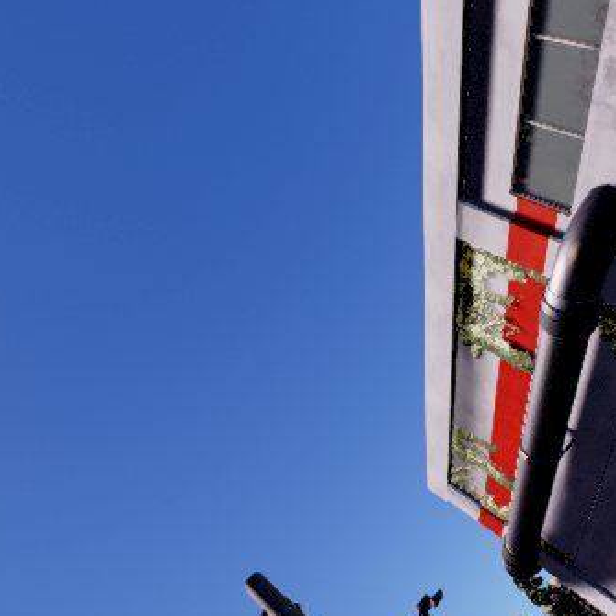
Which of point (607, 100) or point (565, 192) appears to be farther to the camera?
point (565, 192)

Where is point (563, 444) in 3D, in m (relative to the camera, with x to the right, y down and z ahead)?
(6.51, 3.43, 13.63)

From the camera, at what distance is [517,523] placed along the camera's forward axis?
15678 mm

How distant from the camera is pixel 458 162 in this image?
42.3ft

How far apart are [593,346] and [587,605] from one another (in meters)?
43.9

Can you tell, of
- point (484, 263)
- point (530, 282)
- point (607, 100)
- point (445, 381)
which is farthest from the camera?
point (445, 381)

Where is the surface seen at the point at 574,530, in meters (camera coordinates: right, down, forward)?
(8.01, 6.64, 15.78)

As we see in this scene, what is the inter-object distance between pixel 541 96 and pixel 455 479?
43.6 feet

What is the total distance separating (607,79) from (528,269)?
167 inches

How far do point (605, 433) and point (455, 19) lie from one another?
9674mm

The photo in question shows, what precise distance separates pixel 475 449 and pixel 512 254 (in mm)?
7652

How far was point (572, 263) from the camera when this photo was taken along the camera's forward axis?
34.4ft

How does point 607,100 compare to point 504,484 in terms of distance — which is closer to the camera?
point 607,100

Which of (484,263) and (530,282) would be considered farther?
(484,263)

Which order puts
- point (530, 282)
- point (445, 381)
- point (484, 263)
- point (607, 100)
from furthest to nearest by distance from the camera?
point (445, 381), point (484, 263), point (530, 282), point (607, 100)

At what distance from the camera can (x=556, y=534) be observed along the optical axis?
16.6 meters

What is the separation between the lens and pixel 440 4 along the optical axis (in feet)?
37.8

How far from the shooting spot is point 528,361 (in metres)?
14.0

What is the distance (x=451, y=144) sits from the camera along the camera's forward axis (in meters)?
12.8

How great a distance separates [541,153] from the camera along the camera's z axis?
11.5m

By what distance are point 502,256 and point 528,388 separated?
154 inches

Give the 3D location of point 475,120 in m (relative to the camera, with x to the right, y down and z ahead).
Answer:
(3.60, -3.85, 12.31)

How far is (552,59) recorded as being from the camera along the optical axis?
10.5 meters
